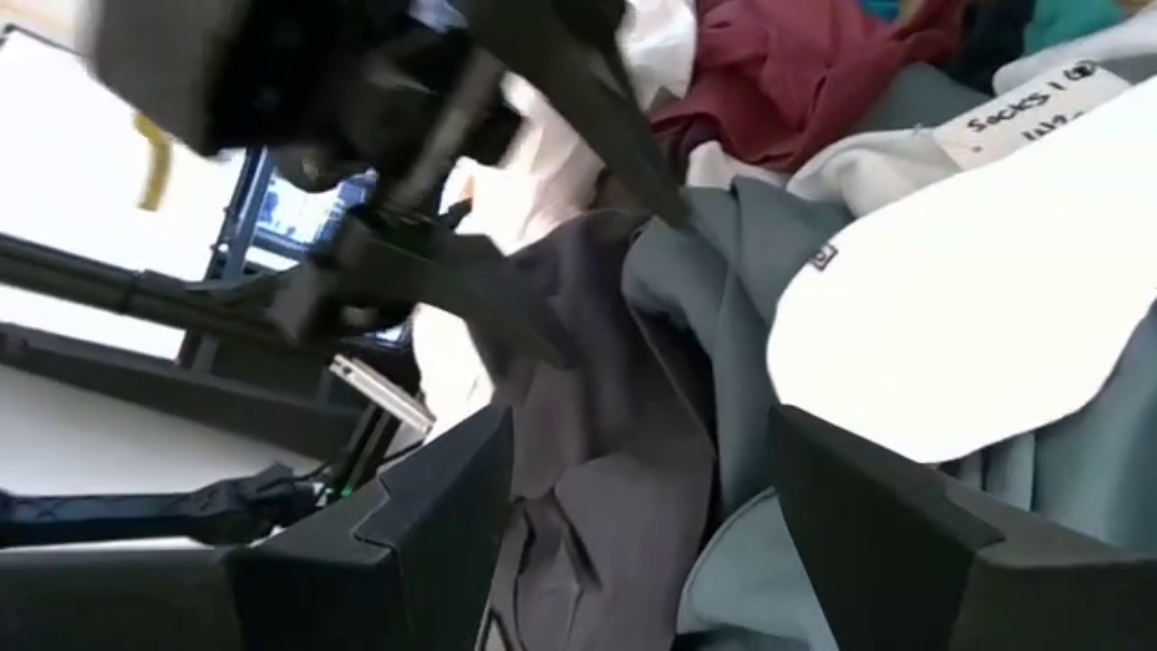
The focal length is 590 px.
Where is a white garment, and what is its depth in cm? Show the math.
Position in the image: (950, 337)
Opposite edges: (940, 183), (1055, 421)
Span in pixels = sqrt((1055 - 940)**2 + (421 - 183)**2) = 264 px
Physical span ~ 7.7 cm
Distance = focal length * physical span / span in pixels = 590 * 7.7 / 264 = 17.2 cm
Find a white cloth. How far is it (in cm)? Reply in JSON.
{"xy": [1123, 42], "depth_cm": 19.9}
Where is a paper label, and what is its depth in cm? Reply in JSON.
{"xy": [1042, 105], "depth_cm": 19.6}
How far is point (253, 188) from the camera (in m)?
2.92
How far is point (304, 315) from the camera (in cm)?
19.1
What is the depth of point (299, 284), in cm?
19.1
